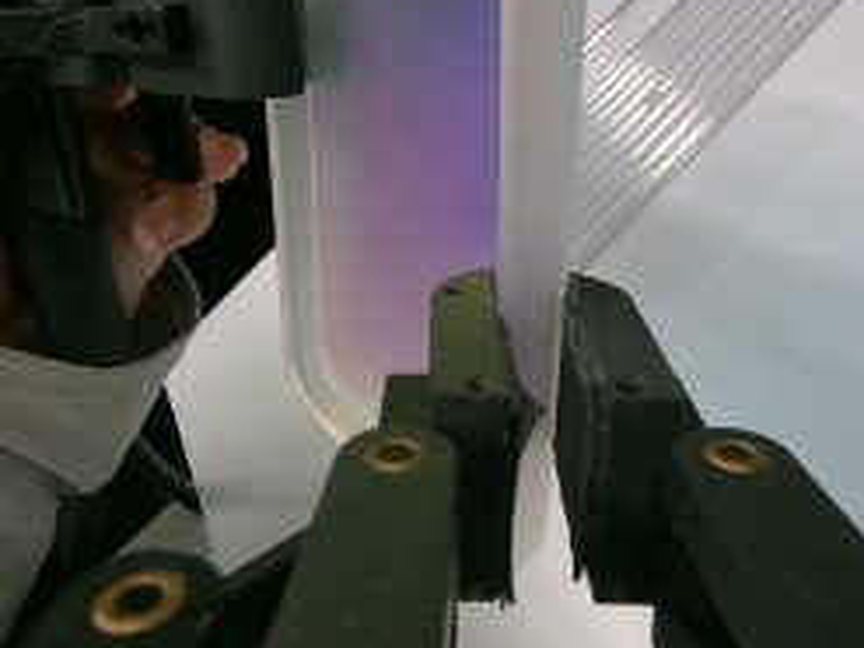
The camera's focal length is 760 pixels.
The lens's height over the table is 204 millimetres.
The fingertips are 132 millimetres off the table.
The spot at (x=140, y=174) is 158 millimetres above the table.
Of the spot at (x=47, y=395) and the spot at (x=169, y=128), the spot at (x=169, y=128) is higher.
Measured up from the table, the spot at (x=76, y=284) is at 150 millimetres.
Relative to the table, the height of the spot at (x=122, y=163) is 163 millimetres.
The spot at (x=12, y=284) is 160 millimetres above the table.
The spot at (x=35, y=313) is 150 millimetres above the table.
